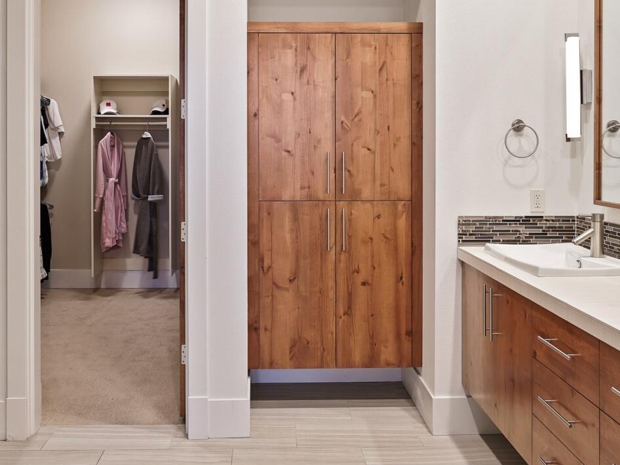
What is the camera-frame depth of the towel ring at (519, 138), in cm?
283.5
